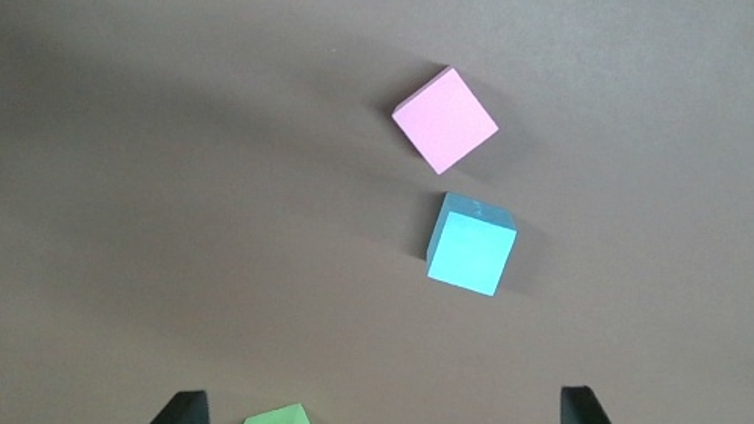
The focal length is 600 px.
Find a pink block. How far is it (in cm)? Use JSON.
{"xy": [444, 121], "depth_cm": 45.9}
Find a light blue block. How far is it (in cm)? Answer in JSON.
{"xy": [475, 233], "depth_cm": 48.6}
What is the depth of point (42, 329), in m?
0.58
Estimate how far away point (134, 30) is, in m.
0.51
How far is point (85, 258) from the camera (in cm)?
55.7
